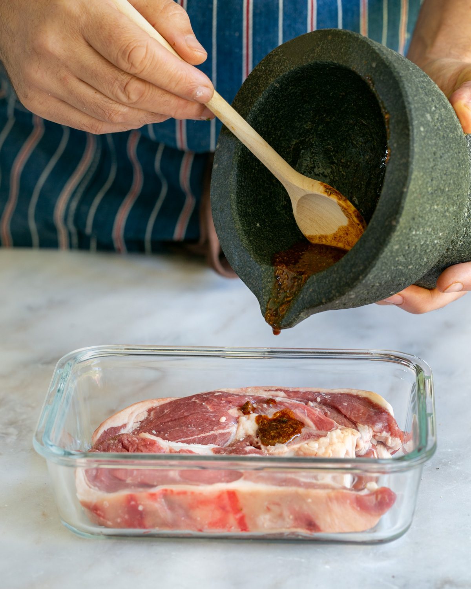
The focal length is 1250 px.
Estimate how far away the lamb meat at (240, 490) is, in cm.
62.7
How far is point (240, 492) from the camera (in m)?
0.60
